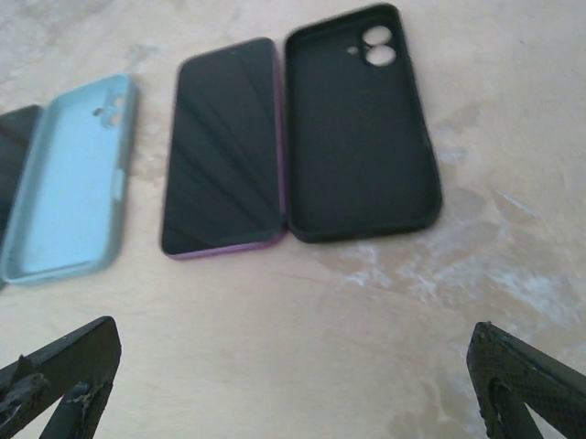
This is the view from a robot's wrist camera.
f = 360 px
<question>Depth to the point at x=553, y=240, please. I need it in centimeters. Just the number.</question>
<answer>15</answer>
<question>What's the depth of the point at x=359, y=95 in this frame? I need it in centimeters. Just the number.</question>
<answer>21</answer>
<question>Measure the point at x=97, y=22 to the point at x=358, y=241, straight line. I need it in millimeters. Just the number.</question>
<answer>320</answer>
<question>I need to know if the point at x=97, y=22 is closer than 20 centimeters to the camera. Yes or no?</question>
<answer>No</answer>
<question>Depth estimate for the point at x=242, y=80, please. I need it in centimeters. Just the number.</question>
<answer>23</answer>
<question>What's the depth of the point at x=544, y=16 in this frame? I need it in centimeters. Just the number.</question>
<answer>20</answer>
